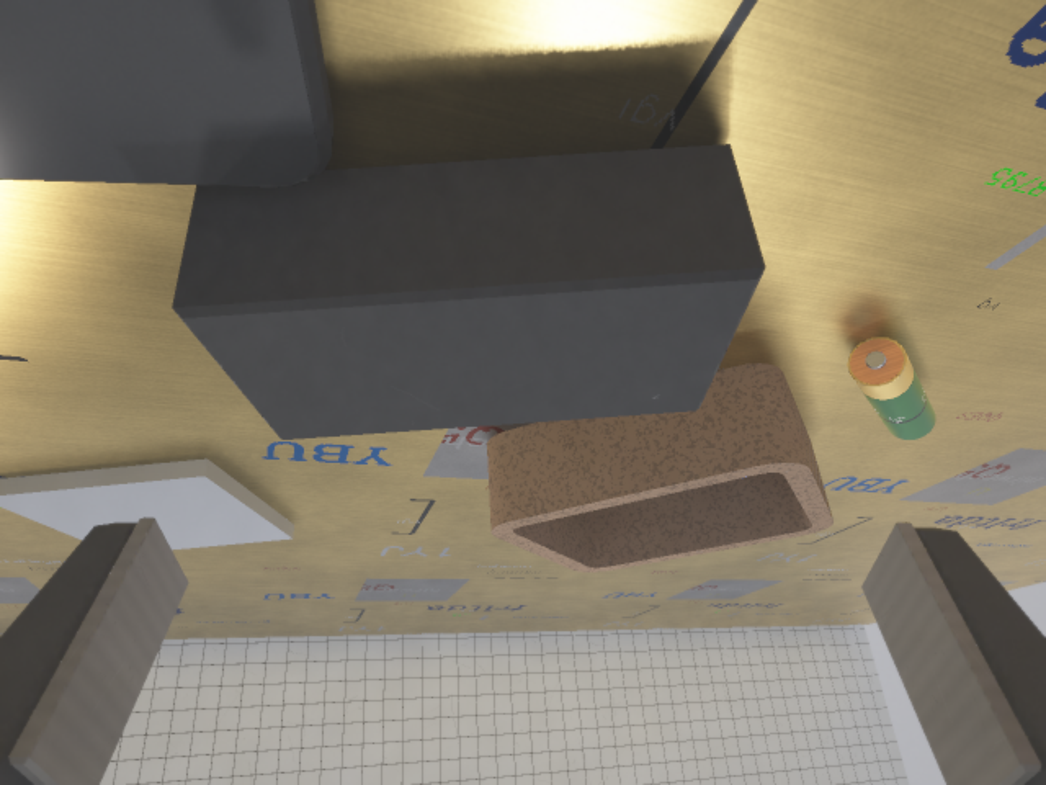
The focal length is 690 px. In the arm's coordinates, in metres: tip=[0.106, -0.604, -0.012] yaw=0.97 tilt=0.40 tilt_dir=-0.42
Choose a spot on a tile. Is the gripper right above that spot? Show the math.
Tile: pixel (157, 491)
Going straight down, the gripper lands at: (508, 322)
Gap right in the picture ≈ -0.121 m
Gap up in the picture ≈ -0.126 m
Picture right, in the arm's axes = (cos(yaw), sin(yaw)) = (cos(0.97), sin(0.97)) = (0.565, 0.825)
Picture up, in the arm's axes = (-sin(yaw), cos(yaw)) = (-0.825, 0.565)
Move = gap right · picture right + gap up · picture up = -0.121 · (0.565, 0.825) + (-0.126) · (-0.825, 0.565) = (0.036, -0.171) m
New position = tip + move = (0.106, -0.604) + (0.036, -0.171) = (0.142, -0.775) m
Length of the move = √(0.036² + (-0.171)²) = 0.175 m
Lined up (within 0.02 m)? 0.175 ≥ 0.02, so no
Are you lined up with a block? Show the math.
Block: pixel (474, 290)
Going straight down, the gripper lands at: (508, 322)
Gap right in the picture ≈ -0.006 m
Gap up in the picture ≈ 0.008 m
Picture right, in the arm's axes = (cos(yaw), sin(yaw)) = (cos(0.97), sin(0.97)) = (0.565, 0.825)
Picture up, in the arm's axes = (-sin(yaw), cos(yaw)) = (-0.825, 0.565)
Move = gap right · picture right + gap up · picture up = -0.006 · (0.565, 0.825) + 0.008 · (-0.825, 0.565) = (-0.010, 0.000) m
New position = tip + move = (0.106, -0.604) + (-0.010, 0.000) = (0.096, -0.604) m
Length of the move = √((-0.010)² + 0.000²) = 0.010 m
Lined up (within 0.02 m)? 0.010 < 0.02, so yes
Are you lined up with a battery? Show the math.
Battery: pixel (891, 386)
Going straight down, the gripper lands at: (508, 322)
Gap right in the picture ≈ 0.100 m
Gap up in the picture ≈ -0.065 m
Picture right, in the arm's axes = (cos(yaw), sin(yaw)) = (cos(0.97), sin(0.97)) = (0.565, 0.825)
Picture up, in the arm's axes = (-sin(yaw), cos(yaw)) = (-0.825, 0.565)
Move = gap right · picture right + gap up · picture up = 0.100 · (0.565, 0.825) + (-0.065) · (-0.825, 0.565) = (0.110, 0.046) m
New position = tip + move = (0.106, -0.604) + (0.110, 0.046) = (0.216, -0.558) m
Length of the move = √(0.110² + 0.046²) = 0.119 m
Lined up (within 0.02 m)? 0.119 ≥ 0.02, so no
